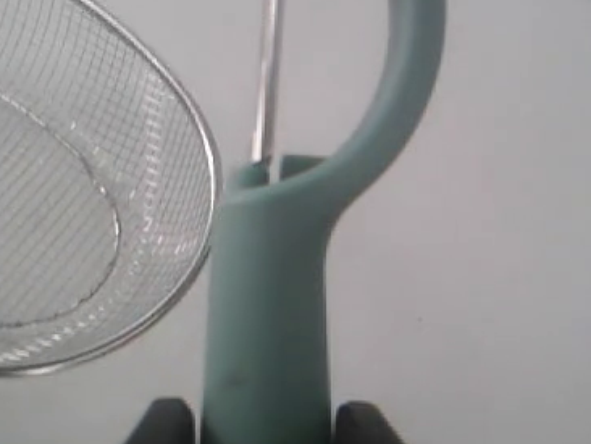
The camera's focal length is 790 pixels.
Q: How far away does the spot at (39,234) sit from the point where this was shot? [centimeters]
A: ~42.6 cm.
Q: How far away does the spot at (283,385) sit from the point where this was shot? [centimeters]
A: ~10.2 cm.
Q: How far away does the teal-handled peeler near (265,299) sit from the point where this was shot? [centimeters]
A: ~10.5 cm.
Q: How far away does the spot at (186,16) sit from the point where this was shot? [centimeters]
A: ~53.5 cm.
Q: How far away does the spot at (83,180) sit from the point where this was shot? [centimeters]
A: ~44.9 cm.
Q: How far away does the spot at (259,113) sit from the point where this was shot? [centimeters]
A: ~49.9 cm.
